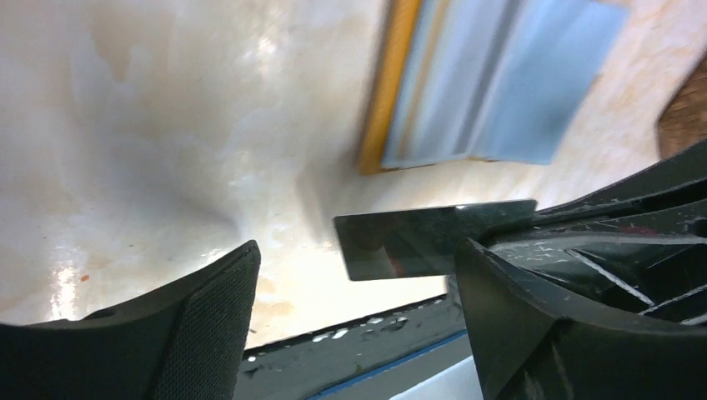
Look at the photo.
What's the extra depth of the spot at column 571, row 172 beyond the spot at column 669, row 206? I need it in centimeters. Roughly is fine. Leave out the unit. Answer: 20
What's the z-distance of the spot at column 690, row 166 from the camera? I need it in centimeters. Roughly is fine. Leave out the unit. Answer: 15
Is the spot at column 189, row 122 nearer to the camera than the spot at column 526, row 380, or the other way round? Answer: spot at column 526, row 380
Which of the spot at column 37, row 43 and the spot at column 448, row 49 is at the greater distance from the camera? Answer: spot at column 448, row 49
